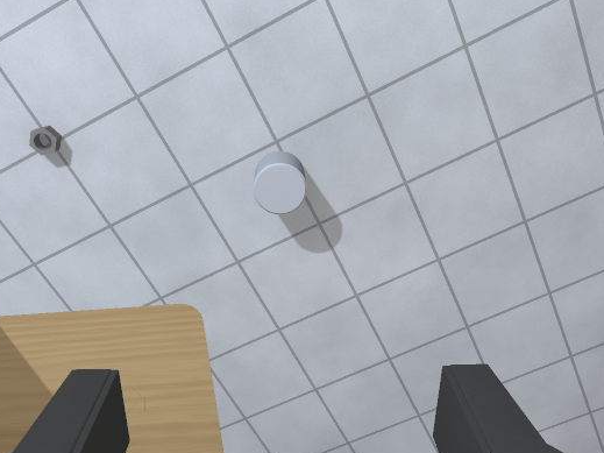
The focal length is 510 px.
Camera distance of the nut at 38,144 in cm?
about 25.9 centimetres
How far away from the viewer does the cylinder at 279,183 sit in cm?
about 25.0 centimetres
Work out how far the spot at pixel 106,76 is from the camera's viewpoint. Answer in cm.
about 25.2 centimetres
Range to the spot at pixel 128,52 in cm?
about 24.8 centimetres
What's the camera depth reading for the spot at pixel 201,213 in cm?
about 28.1 centimetres
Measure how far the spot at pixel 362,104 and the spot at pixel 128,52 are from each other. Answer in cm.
about 11.9 centimetres
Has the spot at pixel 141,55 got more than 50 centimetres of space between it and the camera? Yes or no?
no
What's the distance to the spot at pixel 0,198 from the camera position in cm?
about 27.3 centimetres
